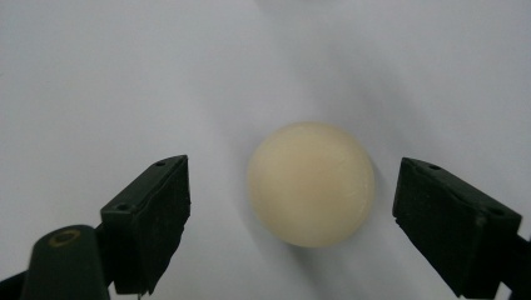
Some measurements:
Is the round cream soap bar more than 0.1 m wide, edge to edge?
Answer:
nope
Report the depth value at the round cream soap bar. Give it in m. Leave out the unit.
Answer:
0.146
